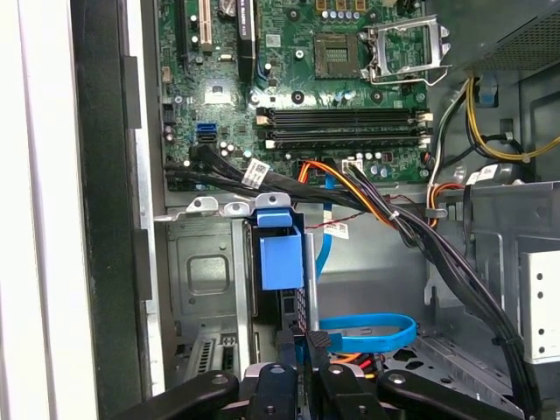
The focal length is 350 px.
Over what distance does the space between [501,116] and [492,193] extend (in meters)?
0.152

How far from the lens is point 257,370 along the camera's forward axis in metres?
0.119

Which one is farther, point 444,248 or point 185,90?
point 185,90

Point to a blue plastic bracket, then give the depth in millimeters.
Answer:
(282,254), 172 millimeters

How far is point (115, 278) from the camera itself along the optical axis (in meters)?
0.148

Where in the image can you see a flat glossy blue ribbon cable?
(376, 343)

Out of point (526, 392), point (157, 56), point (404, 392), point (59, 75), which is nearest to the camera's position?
point (404, 392)

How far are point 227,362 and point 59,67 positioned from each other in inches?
8.58

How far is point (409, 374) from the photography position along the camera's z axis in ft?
0.360

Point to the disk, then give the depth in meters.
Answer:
[302,302], 0.179 meters

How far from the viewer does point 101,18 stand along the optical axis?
0.476ft

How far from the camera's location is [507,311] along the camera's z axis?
0.798 feet

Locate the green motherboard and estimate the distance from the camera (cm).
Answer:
(289, 79), 31.4 cm

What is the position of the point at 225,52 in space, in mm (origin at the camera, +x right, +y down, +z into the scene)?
(-46, -142, 305)

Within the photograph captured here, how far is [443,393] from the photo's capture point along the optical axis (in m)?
0.099

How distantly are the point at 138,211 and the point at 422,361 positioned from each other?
0.834ft

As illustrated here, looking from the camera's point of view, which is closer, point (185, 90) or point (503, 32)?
point (503, 32)

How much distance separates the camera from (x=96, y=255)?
0.146 metres

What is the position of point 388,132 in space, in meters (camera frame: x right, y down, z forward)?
(0.101, -0.074, 0.317)

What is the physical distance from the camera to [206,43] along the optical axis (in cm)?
29.0

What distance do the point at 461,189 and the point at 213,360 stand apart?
0.241 metres
